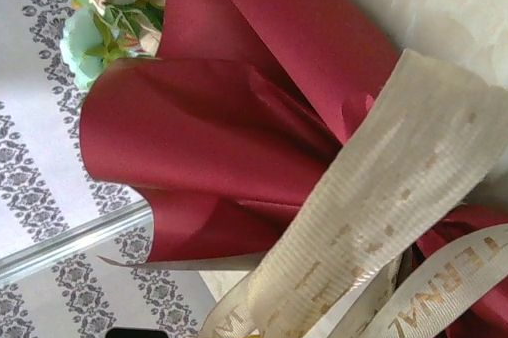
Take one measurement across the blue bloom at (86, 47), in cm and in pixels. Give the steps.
Physical size ≈ 3.3 cm
Opposite edges: (62, 56), (102, 42)
Size in pixels = √((102 − 62)² + (56 − 42)²) = 42 px
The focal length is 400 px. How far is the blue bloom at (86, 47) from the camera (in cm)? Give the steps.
Depth = focal length × physical size ÷ size in pixels = 400 × 3.3 ÷ 42 = 31.4 cm
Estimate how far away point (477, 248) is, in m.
0.12
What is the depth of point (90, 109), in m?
0.14
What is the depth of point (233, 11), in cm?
20.0
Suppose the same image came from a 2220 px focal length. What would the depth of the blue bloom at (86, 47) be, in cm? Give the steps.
Depth = focal length × physical size ÷ size in pixels = 2220 × 3.3 ÷ 42 = 174.4 cm
